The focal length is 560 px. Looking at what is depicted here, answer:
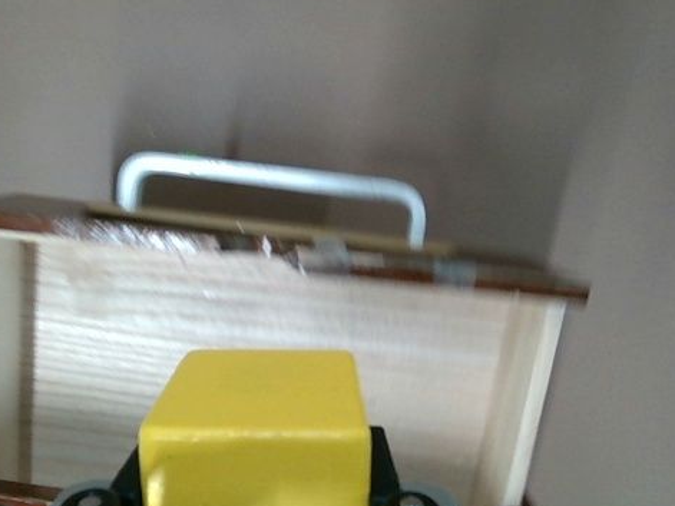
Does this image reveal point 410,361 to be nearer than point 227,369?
No

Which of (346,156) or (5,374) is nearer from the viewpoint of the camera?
(5,374)

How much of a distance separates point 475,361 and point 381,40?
24.2 centimetres

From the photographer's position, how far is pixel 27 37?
1.340 ft

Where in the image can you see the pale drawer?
(261,340)

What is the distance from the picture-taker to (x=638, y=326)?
0.474 metres

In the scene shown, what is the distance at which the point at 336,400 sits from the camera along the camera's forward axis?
127mm

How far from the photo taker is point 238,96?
1.389 ft

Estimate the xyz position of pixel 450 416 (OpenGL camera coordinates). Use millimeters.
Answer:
(72, -105, -359)

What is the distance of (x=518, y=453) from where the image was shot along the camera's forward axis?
1.064 feet

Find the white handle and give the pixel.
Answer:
(271, 185)

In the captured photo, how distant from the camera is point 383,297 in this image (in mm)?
340

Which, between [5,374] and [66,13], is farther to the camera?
[66,13]

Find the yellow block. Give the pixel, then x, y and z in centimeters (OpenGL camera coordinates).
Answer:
[252, 469], at (-1.7, -4.4, -11.1)

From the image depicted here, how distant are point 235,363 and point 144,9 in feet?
1.167

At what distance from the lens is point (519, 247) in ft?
1.496

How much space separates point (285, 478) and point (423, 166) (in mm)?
355

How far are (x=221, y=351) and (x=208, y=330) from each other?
194 millimetres

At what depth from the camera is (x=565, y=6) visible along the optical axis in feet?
1.357

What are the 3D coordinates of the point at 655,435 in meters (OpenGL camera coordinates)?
(0.279, -0.160, -0.499)
